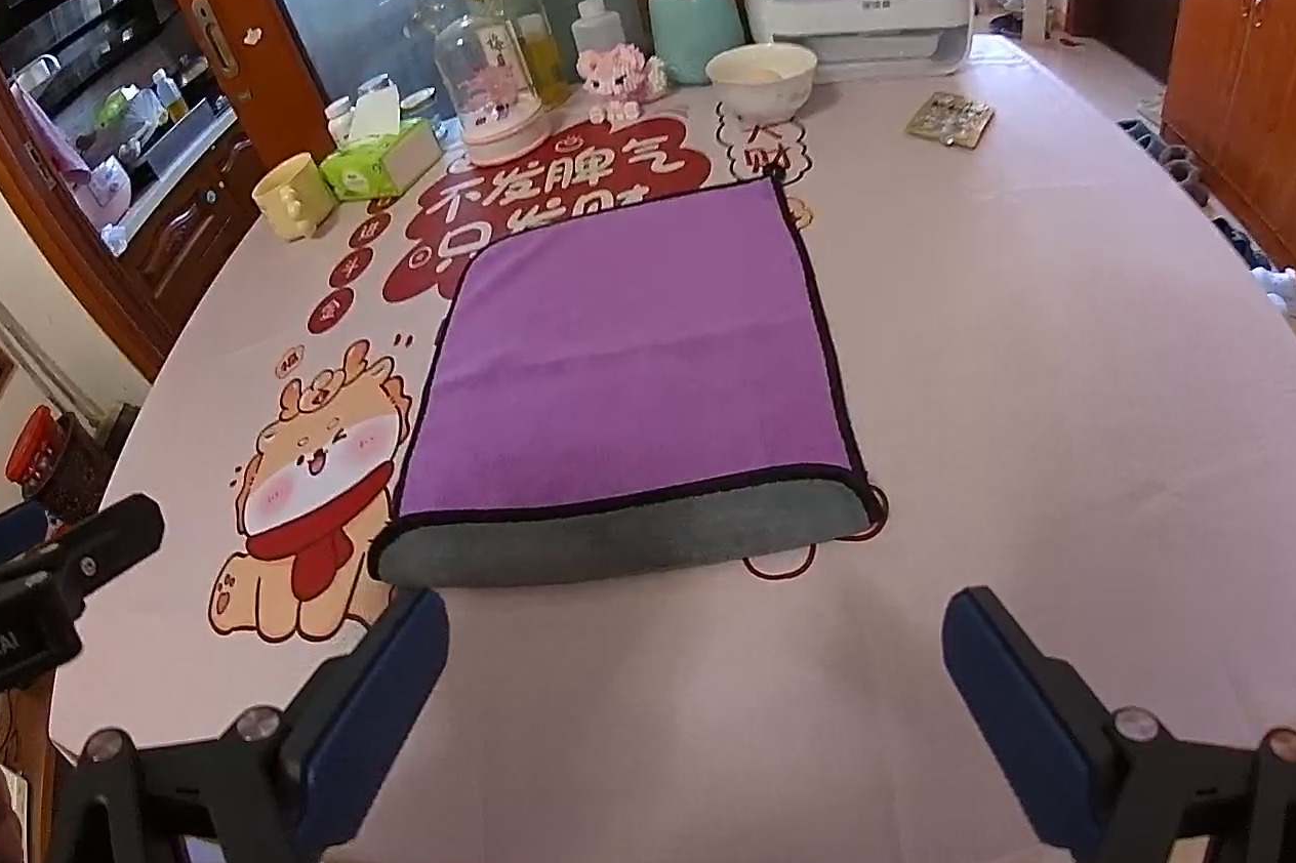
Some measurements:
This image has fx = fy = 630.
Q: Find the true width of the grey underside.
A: 37 millimeters
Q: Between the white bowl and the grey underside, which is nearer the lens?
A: the grey underside
